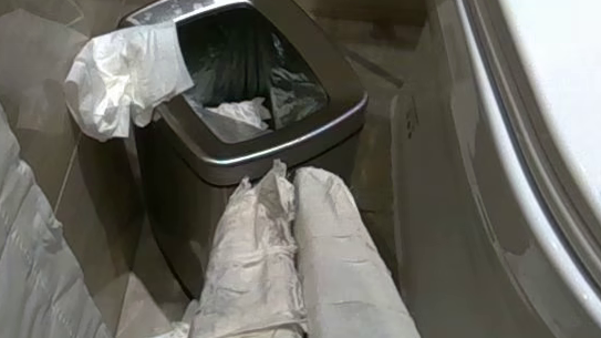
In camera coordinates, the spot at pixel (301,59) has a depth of 704 millimeters.
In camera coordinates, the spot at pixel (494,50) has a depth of 490 millimeters.
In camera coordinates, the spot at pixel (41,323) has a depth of 277 millimeters.
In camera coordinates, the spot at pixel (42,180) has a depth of 545 millimeters.
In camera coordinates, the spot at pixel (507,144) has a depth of 461 millimeters.
